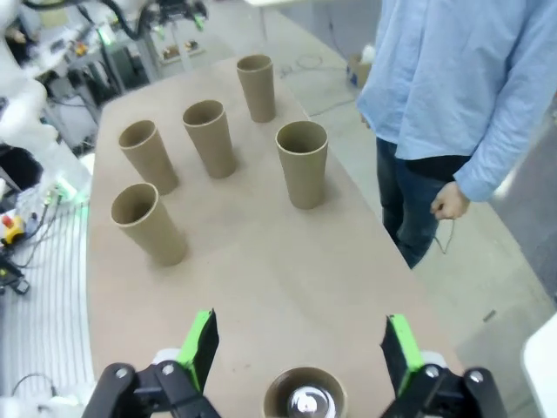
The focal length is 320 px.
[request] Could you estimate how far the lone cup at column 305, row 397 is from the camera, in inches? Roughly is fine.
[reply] approx. 14 inches
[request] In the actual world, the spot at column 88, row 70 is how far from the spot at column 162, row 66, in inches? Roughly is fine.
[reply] approx. 45 inches
